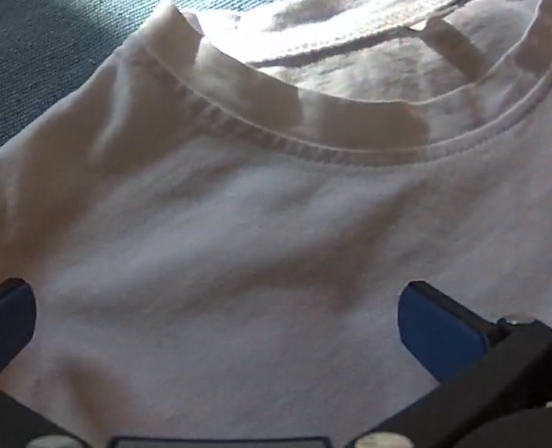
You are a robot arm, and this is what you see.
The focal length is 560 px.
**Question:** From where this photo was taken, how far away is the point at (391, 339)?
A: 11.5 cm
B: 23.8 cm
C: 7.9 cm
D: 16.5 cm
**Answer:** D

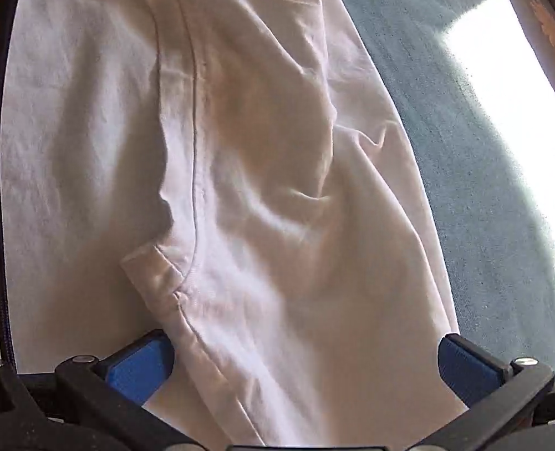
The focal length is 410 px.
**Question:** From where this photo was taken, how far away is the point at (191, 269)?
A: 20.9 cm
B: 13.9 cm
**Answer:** B

